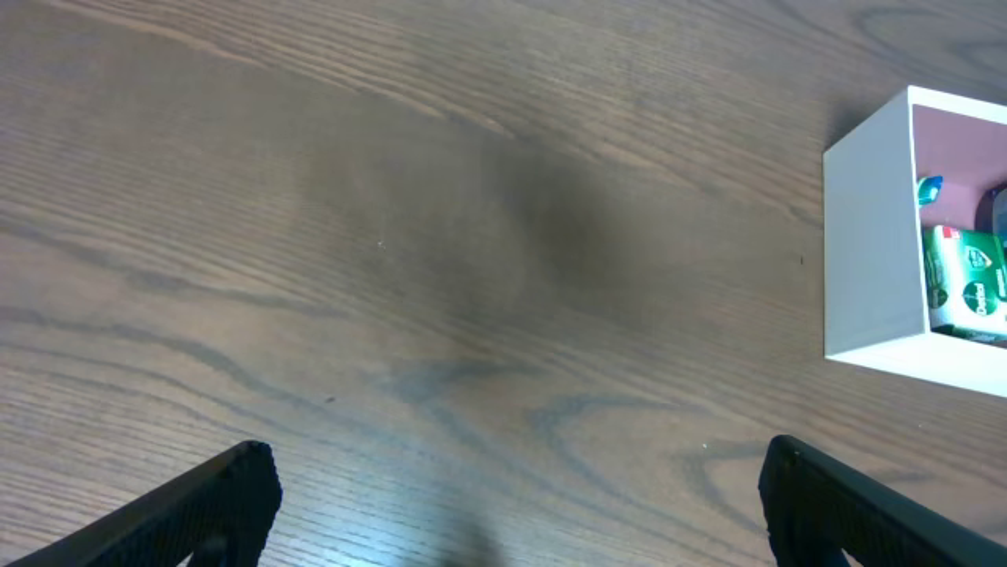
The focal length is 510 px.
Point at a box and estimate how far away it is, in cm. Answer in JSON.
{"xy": [935, 133], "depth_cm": 40.5}
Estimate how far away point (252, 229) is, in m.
0.374
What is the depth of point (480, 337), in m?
0.370
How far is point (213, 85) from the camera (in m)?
0.405
